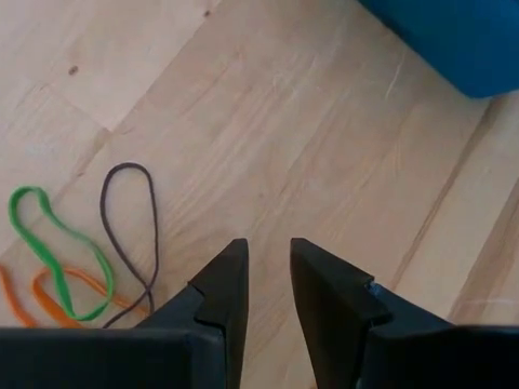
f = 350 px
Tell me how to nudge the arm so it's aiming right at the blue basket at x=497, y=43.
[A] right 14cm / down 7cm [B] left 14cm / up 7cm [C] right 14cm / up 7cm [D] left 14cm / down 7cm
[C] right 14cm / up 7cm
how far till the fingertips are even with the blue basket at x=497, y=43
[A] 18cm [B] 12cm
[B] 12cm
